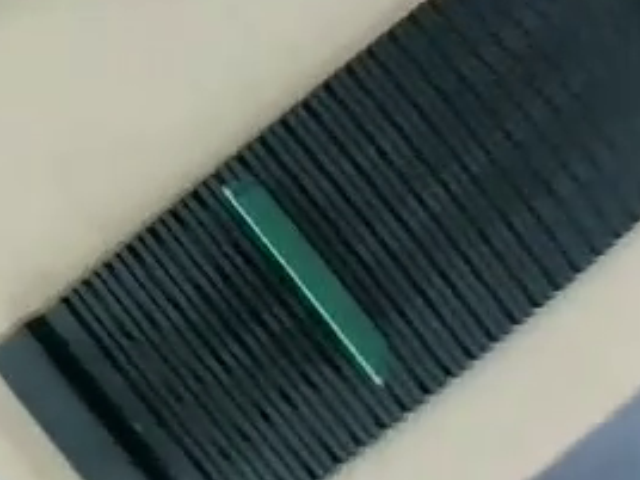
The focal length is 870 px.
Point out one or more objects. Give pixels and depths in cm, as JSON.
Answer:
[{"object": "rack", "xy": [414, 223], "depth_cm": 47.7}, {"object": "BCB", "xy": [306, 278], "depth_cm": 44.9}]

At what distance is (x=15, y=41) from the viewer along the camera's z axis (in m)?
0.487

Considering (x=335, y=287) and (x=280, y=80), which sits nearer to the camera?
(x=335, y=287)

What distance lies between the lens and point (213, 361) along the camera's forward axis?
0.469 metres

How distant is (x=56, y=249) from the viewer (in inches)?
19.12

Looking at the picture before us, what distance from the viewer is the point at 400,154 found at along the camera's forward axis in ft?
1.569

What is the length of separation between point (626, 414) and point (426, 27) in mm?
1175

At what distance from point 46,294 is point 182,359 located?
0.093m

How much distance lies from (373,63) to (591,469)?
1.185m

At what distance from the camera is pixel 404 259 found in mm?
476

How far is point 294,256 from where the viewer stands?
0.452 metres

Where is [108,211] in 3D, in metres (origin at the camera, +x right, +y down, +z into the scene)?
(-0.123, -0.017, 0.488)

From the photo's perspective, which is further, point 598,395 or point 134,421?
point 598,395

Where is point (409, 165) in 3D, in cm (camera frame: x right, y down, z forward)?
(5.1, -4.2, 47.9)

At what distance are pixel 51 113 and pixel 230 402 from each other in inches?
7.90

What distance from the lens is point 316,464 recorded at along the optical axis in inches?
18.60

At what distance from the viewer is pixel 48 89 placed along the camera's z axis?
0.488 m
